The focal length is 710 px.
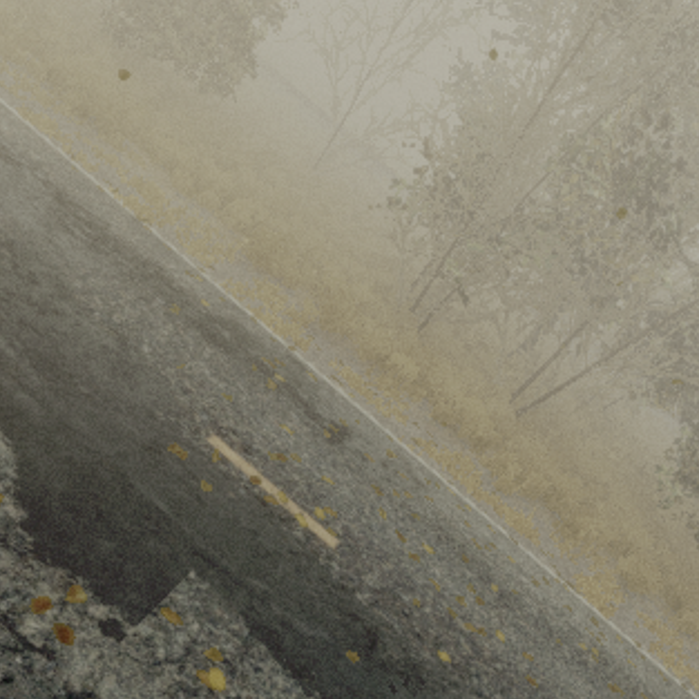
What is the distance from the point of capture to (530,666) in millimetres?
6741

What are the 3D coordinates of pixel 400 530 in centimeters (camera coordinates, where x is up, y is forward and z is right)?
(-194, 737, 54)

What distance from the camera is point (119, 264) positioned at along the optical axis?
27.3 ft

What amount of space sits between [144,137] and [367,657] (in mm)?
11338

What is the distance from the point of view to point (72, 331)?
6.42m

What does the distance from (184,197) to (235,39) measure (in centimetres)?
548

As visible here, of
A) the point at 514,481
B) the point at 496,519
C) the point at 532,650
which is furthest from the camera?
the point at 514,481

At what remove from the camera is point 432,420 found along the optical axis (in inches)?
472

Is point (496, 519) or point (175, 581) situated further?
point (496, 519)

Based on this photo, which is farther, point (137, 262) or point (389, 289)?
point (389, 289)

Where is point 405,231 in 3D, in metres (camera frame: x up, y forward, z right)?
(2.19, 14.86, 1.09)

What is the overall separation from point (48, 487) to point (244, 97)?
23.0 meters

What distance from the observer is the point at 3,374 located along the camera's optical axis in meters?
5.32

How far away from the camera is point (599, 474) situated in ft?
49.7

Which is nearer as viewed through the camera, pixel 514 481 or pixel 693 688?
pixel 693 688

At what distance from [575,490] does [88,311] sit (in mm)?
8617

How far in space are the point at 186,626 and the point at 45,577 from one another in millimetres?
937

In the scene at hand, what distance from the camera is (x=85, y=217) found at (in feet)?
29.0

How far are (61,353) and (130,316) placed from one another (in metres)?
1.44

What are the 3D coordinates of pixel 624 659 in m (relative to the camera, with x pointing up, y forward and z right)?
(-3.92, 8.53, 3.47)

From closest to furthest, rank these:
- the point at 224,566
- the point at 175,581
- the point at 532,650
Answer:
1. the point at 175,581
2. the point at 224,566
3. the point at 532,650

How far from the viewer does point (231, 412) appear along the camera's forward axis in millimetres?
7094

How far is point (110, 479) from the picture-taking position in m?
5.10
